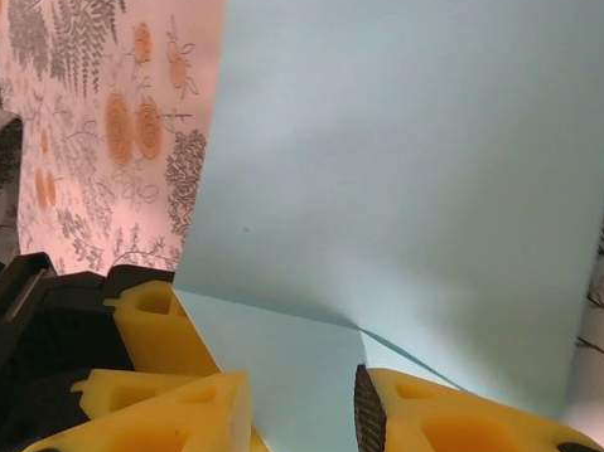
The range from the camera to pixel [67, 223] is 14.7 inches.
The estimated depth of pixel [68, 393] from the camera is 4.5 inches.
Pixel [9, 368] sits 4.8 inches from the camera.
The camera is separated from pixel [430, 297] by 4.4 inches.
